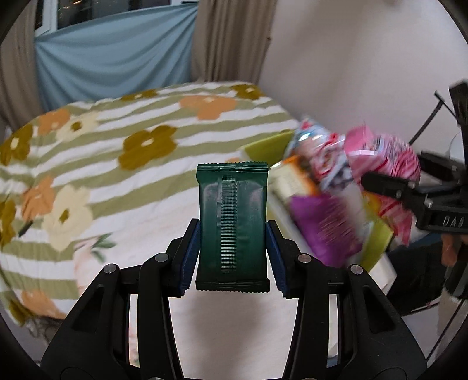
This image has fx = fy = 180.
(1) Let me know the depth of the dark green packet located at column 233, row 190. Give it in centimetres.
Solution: 10.8 cm
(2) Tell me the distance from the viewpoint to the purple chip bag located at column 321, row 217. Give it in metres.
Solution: 0.232 m
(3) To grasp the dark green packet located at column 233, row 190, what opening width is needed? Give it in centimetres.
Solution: 3.8 cm
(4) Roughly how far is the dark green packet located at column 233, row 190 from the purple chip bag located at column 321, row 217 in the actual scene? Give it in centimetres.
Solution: 18.2 cm
